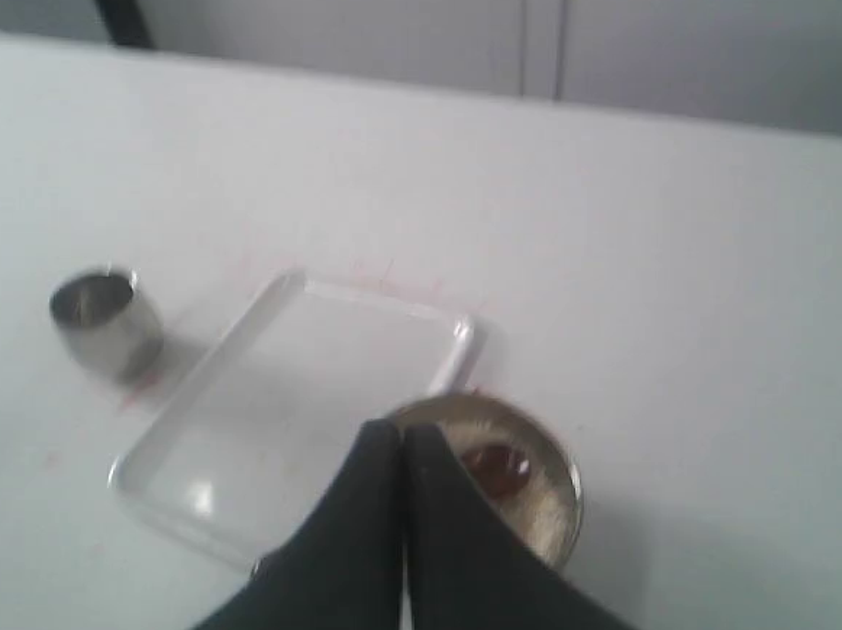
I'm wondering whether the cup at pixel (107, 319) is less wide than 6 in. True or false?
True.

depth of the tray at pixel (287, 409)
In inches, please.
~22.1 in.

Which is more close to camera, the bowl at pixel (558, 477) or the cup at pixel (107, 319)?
The bowl.

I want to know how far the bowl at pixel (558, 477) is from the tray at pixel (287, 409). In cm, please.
~22.0 cm.

